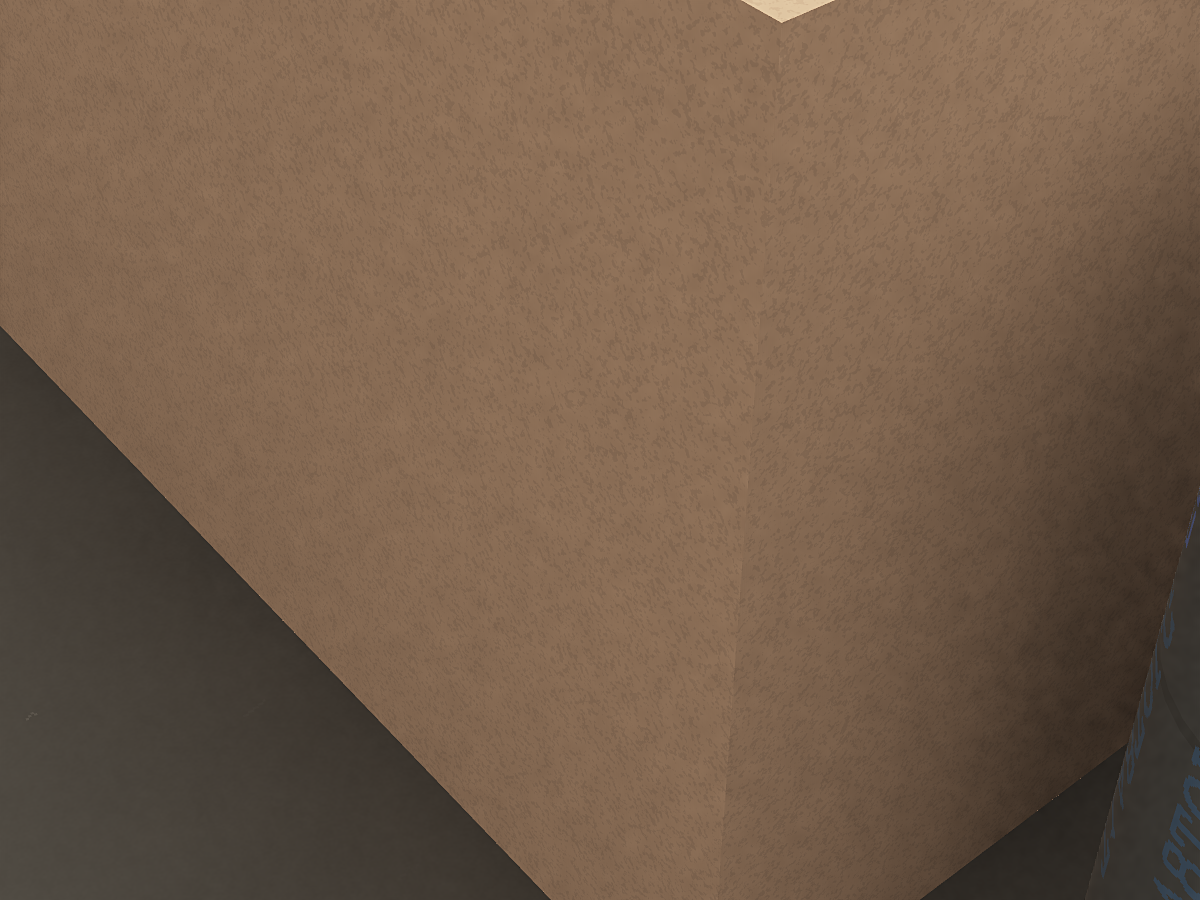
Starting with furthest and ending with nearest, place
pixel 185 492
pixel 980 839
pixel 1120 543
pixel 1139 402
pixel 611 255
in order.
pixel 185 492 → pixel 980 839 → pixel 1120 543 → pixel 1139 402 → pixel 611 255

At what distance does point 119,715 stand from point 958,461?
16.5cm

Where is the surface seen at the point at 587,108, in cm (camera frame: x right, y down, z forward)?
(-0.1, -3.6, 20.6)

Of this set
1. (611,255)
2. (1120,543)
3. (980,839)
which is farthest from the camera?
(980,839)

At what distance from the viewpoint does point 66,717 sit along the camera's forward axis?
0.336 meters

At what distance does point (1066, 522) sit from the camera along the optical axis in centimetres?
27.0

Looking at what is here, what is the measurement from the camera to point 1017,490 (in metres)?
0.255

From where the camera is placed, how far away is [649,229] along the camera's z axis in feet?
0.676

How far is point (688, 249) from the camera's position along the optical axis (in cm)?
20.2

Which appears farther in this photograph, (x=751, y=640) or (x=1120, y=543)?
(x=1120, y=543)

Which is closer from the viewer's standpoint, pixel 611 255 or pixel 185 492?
pixel 611 255

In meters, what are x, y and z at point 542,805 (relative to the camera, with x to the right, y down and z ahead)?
(-0.009, 0.054, 0.295)

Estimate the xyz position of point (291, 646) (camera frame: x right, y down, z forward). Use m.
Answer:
(-0.055, 0.035, 0.349)

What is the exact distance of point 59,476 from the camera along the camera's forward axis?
1.255 feet

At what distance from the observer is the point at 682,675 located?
0.242 meters

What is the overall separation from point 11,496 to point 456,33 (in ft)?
0.637

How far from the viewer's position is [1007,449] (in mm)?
247

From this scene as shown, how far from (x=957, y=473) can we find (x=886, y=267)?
1.71 inches

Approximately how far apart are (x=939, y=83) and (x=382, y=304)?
0.313 ft

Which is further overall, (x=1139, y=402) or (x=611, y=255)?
(x=1139, y=402)

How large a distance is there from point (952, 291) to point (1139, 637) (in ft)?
0.373

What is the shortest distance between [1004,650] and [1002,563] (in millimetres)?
21

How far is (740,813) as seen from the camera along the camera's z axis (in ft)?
0.827
